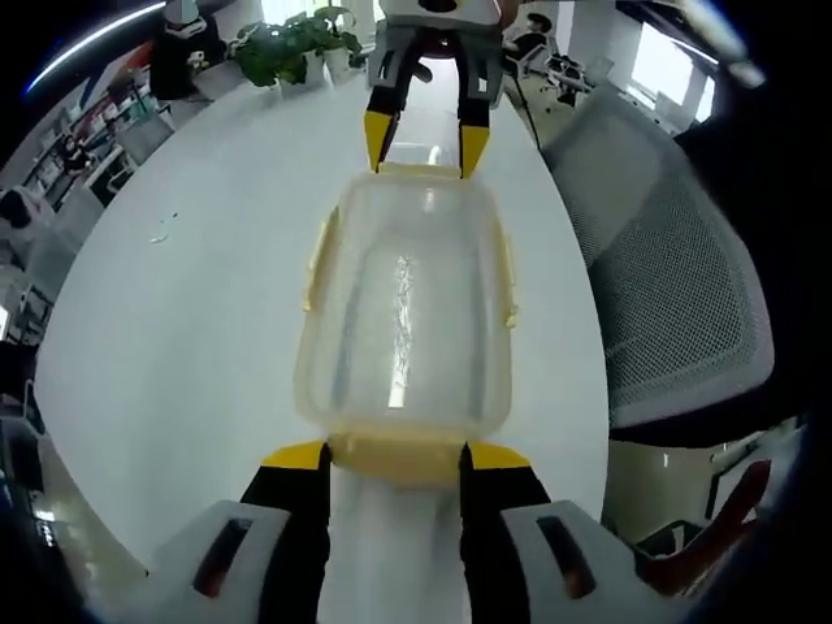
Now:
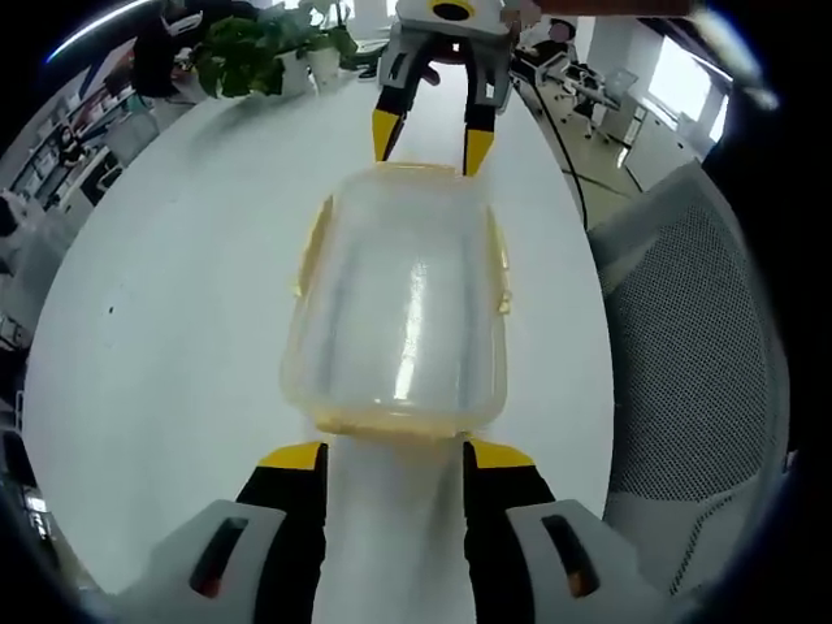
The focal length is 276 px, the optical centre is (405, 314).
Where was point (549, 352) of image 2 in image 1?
[510, 194]
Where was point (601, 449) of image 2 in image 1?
[564, 246]
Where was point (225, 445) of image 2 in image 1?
[293, 248]
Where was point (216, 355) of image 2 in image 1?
[288, 206]
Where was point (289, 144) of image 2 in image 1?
[322, 113]
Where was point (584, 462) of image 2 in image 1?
[553, 250]
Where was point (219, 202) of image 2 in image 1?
[274, 144]
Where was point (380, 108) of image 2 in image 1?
moved
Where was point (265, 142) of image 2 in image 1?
[302, 113]
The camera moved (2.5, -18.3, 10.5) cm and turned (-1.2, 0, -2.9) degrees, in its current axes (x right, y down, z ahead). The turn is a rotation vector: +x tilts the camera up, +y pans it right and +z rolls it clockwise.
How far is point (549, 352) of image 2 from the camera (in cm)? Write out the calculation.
In image 1: (510, 194)
Lens distortion: too large to triangulate
Depth by eye: about 20.1 cm
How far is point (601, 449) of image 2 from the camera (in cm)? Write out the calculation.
In image 1: (564, 246)
Lens distortion: too large to triangulate
Depth by eye: about 16.2 cm
